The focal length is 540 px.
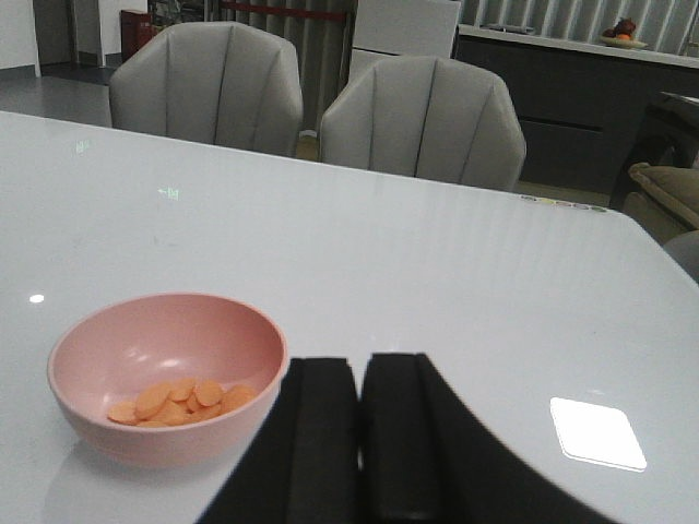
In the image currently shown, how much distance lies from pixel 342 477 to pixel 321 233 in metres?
0.575

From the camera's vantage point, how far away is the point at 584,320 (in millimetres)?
540

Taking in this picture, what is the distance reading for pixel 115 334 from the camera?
35.8 cm

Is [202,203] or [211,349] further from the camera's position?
[202,203]

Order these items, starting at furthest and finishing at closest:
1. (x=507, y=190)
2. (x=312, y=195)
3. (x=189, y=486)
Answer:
(x=507, y=190) → (x=312, y=195) → (x=189, y=486)

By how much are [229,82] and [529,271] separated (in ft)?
3.254

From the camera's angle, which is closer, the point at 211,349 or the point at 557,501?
the point at 557,501

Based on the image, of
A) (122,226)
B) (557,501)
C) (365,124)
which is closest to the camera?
(557,501)

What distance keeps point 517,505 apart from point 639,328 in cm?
54.2

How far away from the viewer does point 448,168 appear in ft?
4.216

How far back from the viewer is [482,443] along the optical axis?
0.086 metres

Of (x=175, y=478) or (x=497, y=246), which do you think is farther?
(x=497, y=246)

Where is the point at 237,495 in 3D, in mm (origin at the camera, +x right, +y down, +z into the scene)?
(-15, 35, 77)

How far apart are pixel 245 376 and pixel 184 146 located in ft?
2.048

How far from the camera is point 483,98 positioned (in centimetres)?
124.1

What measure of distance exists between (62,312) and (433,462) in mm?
432

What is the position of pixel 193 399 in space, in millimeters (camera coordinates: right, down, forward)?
(-99, 97, 350)

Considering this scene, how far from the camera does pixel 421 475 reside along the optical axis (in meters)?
0.085

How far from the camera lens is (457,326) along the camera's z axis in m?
0.498

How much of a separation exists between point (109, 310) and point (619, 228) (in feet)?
2.345

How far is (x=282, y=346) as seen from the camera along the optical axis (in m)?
0.346

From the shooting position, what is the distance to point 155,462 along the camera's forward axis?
0.283 metres

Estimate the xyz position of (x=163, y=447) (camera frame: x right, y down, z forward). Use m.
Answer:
(-0.092, 0.100, 0.274)
